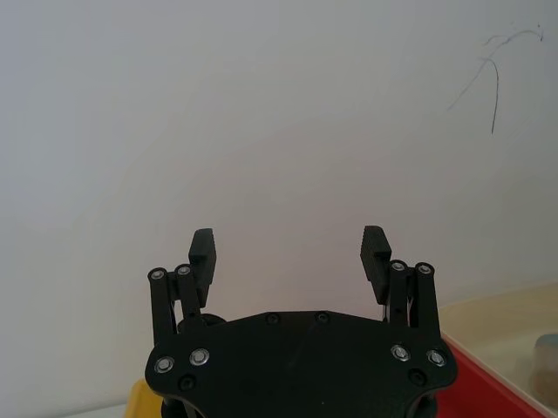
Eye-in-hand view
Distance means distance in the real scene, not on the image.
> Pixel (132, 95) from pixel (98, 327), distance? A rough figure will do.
0.30 meters
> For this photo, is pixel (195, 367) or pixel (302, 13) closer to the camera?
pixel (195, 367)
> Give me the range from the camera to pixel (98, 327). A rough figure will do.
0.44 meters
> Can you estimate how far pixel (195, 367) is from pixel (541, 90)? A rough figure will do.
0.61 meters
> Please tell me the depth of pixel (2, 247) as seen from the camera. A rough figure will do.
0.40 meters
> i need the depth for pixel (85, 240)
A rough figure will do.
0.42 meters
